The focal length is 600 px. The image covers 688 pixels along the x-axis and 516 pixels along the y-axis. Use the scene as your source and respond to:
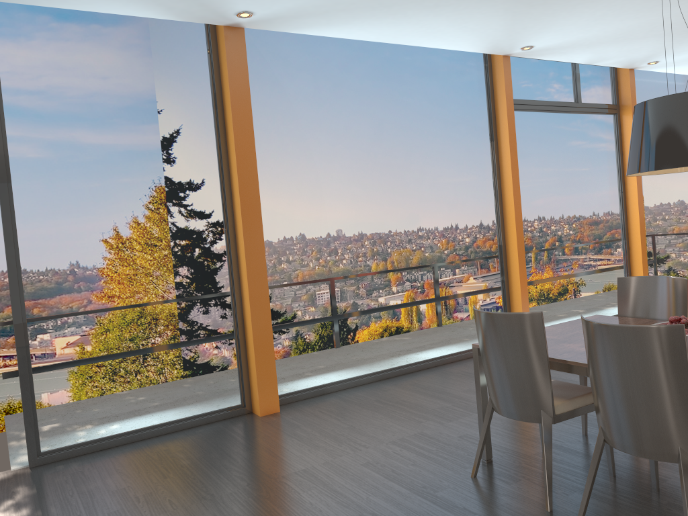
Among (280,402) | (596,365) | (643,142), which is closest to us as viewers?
(596,365)

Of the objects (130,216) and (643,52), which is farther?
(643,52)

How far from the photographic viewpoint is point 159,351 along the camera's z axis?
4622mm

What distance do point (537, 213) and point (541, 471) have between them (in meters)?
4.02

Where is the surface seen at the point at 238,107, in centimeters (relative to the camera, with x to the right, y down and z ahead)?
(-85, -117, 477)

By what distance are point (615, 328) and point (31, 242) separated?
3748 mm

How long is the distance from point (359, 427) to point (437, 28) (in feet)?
11.3

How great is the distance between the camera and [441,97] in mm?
6127

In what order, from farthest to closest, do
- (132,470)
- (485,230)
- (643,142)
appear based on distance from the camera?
(485,230), (132,470), (643,142)

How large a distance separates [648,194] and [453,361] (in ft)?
13.0

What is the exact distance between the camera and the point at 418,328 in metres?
5.94

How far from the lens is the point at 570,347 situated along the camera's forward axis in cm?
322

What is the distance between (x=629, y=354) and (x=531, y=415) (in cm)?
77

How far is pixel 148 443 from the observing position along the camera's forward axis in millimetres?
4417

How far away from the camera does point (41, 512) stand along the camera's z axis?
134 inches

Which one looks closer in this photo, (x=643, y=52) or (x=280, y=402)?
(x=280, y=402)

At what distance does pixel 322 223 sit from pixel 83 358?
2252 millimetres

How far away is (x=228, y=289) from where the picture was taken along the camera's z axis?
4.91m

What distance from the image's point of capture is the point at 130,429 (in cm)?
450

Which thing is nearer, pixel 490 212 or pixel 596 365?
pixel 596 365

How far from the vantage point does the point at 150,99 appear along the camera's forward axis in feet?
15.1

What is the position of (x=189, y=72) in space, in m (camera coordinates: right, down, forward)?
(-1.24, -1.44, 4.77)

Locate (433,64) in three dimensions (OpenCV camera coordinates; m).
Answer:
(0.91, -1.92, 6.07)
